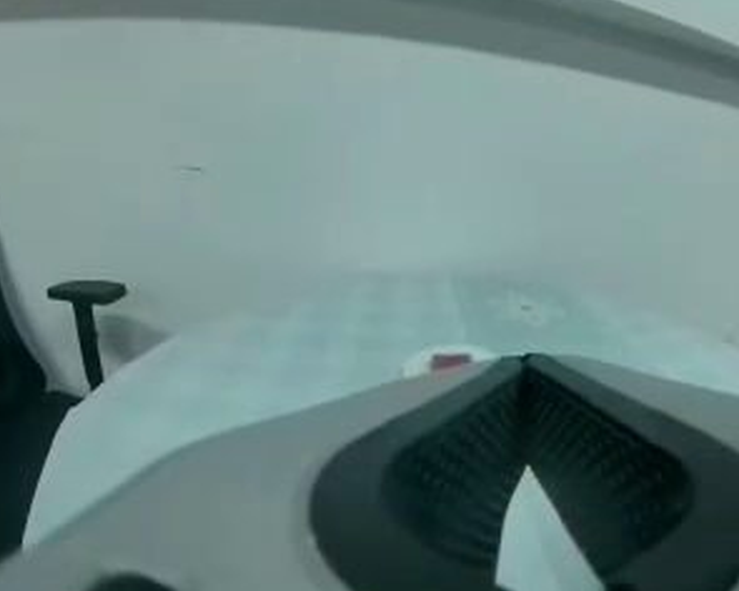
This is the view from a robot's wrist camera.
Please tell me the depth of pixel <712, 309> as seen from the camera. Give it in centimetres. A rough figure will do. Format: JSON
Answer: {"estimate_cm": 106}
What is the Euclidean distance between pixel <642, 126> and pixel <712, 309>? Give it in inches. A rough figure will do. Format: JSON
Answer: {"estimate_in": 32}
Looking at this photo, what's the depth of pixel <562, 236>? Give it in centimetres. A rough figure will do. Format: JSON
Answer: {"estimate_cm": 94}
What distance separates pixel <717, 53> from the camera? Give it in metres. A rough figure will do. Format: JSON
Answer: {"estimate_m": 0.67}
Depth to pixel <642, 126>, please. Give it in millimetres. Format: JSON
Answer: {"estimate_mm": 817}
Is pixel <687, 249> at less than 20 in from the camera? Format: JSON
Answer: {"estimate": false}
